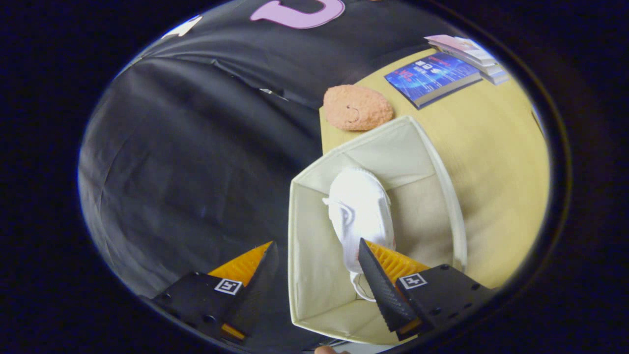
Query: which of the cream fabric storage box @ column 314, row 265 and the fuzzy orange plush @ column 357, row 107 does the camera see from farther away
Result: fuzzy orange plush
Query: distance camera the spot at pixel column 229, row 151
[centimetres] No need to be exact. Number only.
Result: 43
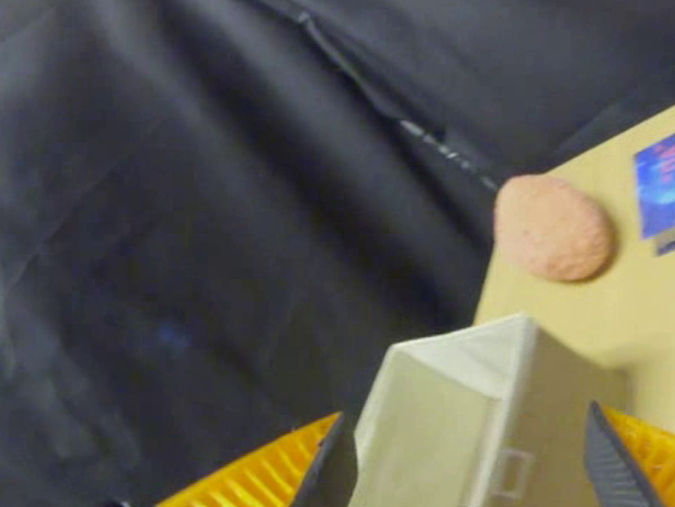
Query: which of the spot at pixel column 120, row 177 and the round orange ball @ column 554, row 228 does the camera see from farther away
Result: spot at pixel column 120, row 177
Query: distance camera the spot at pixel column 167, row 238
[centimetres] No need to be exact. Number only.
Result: 68
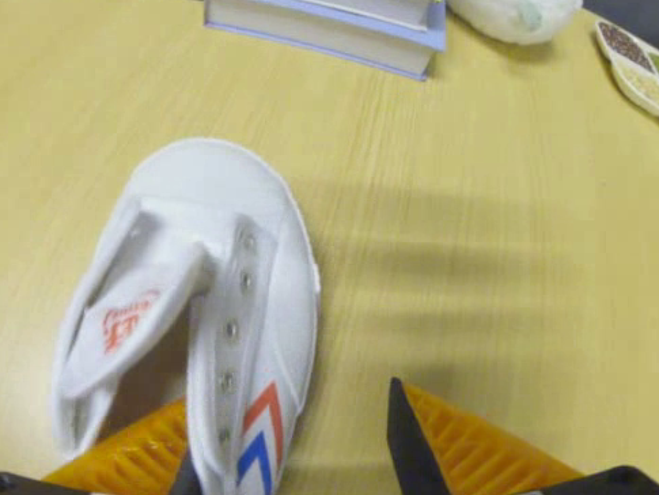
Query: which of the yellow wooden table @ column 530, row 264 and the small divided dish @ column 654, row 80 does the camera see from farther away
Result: small divided dish
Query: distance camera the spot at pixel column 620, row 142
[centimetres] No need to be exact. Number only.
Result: 32
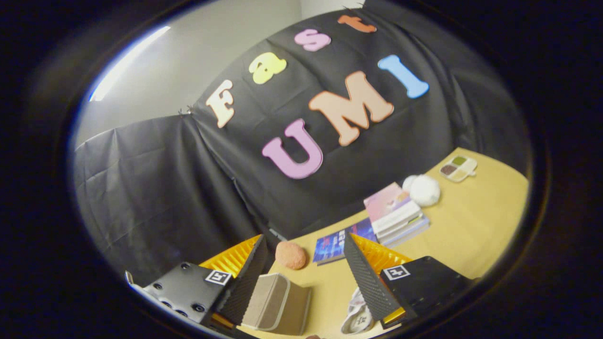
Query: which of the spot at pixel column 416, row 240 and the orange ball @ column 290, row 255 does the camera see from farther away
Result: orange ball @ column 290, row 255
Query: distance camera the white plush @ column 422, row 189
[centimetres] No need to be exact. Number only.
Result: 42
